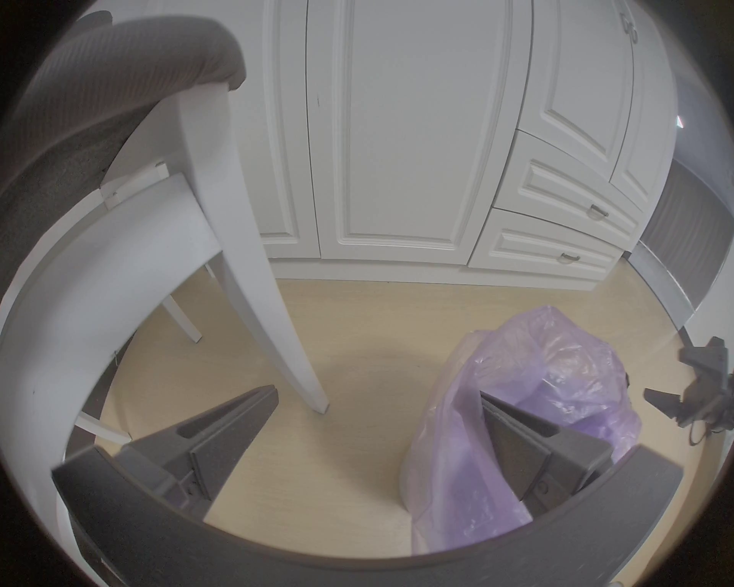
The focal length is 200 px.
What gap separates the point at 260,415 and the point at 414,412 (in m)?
0.342

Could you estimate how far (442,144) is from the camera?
304mm

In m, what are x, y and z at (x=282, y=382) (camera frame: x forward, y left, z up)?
(0.365, 0.173, -0.182)

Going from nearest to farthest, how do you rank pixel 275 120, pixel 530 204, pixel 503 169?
pixel 275 120 < pixel 503 169 < pixel 530 204

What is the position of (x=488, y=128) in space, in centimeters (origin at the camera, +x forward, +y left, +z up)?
(26.9, -23.2, 31.7)

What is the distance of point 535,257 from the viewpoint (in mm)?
491

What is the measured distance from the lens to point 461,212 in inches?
16.10

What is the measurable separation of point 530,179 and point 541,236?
19.3cm

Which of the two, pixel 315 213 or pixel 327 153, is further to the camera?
pixel 315 213

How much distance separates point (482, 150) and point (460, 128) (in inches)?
2.52

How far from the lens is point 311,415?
12.79 inches

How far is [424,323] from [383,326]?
0.106 meters

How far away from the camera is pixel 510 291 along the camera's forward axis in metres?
0.585

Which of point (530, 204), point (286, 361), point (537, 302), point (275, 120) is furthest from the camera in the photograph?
point (537, 302)

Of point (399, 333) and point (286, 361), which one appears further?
point (399, 333)

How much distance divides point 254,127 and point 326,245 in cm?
30.4

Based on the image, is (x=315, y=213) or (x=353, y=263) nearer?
(x=315, y=213)

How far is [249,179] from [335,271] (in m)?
0.315

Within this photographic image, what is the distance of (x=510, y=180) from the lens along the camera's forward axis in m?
0.339

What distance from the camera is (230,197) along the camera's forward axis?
7.1cm

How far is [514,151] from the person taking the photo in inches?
11.44

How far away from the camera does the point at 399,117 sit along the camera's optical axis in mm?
273

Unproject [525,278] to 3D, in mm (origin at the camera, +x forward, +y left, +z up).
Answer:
(566, -547, 52)
